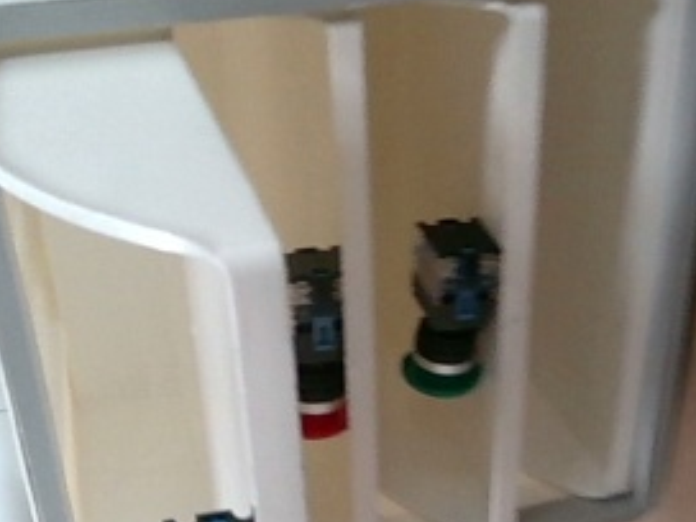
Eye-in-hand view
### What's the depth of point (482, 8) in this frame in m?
Roughly 0.367 metres.

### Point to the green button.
(449, 316)

